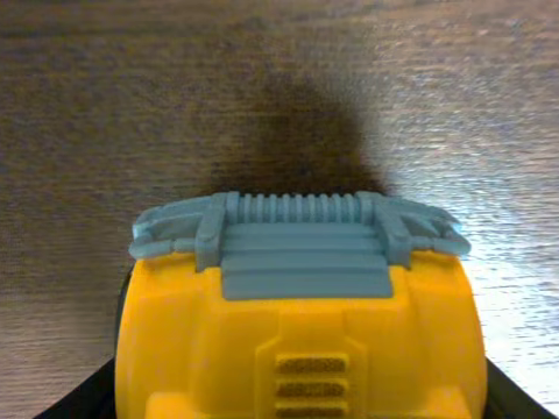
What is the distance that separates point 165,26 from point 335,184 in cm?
4.9

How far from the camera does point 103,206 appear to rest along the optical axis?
8.8cm

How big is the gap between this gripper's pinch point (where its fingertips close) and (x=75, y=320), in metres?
0.05

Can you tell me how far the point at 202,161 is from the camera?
8.4cm

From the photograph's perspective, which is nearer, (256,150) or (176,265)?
(176,265)

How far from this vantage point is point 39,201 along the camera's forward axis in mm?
87

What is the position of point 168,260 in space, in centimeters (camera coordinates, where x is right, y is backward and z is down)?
(-1.8, -6.2, 0.8)

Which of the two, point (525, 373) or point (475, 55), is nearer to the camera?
point (475, 55)

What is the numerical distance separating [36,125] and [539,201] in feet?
0.38

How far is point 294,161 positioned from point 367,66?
0.03m

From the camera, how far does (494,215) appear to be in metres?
0.09

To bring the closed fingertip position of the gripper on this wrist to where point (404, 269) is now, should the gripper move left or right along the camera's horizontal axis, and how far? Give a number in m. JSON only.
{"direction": "right", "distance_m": 0.020}

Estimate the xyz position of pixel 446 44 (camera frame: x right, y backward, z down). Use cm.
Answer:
(3.4, -7.7, -3.4)

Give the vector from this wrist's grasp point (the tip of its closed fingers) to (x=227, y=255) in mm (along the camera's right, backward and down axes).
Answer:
(-9, 34, -27)

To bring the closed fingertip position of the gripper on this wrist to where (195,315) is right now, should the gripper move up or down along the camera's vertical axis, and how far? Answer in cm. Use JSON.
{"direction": "up", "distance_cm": 1.9}

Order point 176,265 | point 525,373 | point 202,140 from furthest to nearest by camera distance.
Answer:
point 525,373, point 202,140, point 176,265

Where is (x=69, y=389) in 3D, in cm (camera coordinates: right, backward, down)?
(-6.0, -10.7, 5.1)

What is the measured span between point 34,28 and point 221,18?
0.122 feet

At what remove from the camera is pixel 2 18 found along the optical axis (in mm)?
73

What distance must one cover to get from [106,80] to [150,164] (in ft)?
0.06

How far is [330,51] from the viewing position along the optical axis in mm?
77

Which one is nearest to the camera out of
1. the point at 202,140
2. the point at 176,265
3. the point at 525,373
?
the point at 176,265

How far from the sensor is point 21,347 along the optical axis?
101 millimetres

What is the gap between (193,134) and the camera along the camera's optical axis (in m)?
0.08

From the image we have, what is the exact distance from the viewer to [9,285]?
0.09 meters
